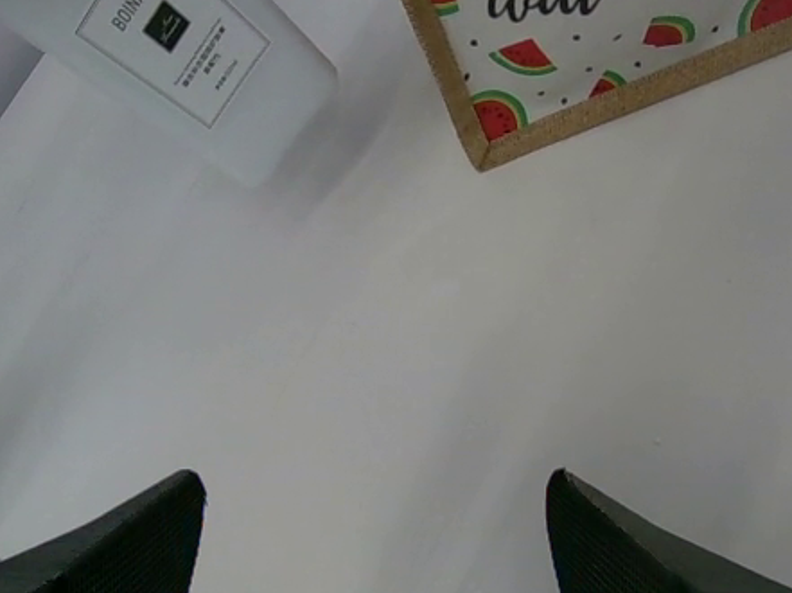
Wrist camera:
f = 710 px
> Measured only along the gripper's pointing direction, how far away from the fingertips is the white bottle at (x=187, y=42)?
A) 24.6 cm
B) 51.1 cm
A)
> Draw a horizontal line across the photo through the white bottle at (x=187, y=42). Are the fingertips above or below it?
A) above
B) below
B)
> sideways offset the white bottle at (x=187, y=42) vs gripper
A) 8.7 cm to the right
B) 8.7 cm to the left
B)
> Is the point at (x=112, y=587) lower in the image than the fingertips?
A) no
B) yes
B)
